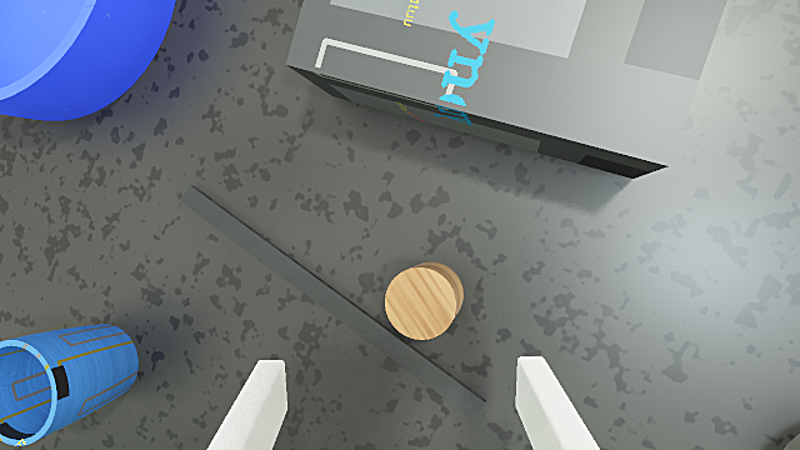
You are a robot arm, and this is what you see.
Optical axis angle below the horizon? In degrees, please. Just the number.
77
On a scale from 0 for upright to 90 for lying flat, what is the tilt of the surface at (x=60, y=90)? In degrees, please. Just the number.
1
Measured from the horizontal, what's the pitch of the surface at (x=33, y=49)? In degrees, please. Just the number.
0
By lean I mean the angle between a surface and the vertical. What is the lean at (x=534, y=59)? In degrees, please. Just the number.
90
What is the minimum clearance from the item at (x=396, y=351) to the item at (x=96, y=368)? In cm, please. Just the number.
6.8
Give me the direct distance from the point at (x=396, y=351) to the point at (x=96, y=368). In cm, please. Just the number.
12.5
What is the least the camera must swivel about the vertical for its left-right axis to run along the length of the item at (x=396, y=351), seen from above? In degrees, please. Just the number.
33
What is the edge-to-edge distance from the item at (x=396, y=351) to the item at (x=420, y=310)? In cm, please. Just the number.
0.9
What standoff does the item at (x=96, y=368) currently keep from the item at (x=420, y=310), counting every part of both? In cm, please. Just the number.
12.7
